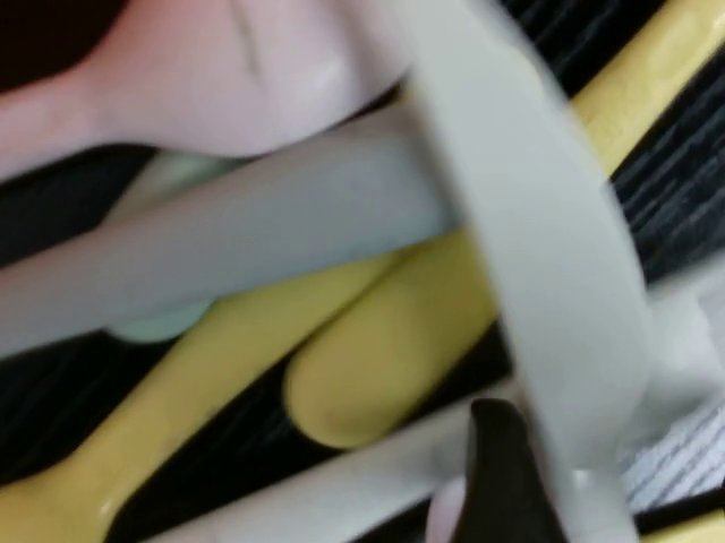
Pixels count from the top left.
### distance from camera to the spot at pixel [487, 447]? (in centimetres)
approximately 9.3 centimetres

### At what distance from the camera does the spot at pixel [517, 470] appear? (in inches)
approximately 3.4 inches

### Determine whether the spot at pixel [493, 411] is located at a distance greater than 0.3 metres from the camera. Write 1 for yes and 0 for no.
0

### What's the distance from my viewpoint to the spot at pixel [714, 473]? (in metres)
approximately 0.146 metres

